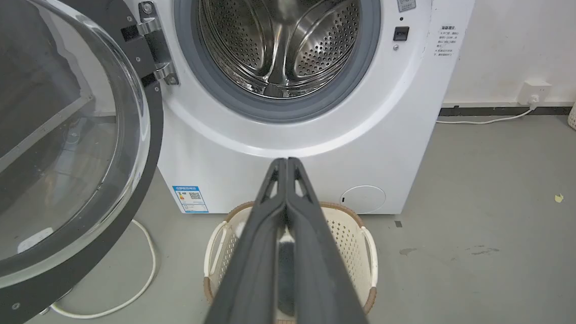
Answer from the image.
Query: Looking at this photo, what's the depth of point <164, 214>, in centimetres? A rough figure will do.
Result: 75cm
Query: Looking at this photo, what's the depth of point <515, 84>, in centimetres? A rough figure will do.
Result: 93cm
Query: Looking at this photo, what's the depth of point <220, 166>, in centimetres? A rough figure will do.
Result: 58cm
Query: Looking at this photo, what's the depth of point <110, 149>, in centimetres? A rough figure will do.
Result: 37cm
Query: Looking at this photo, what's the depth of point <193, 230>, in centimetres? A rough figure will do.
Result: 70cm
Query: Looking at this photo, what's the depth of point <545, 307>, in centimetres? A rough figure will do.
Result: 49cm
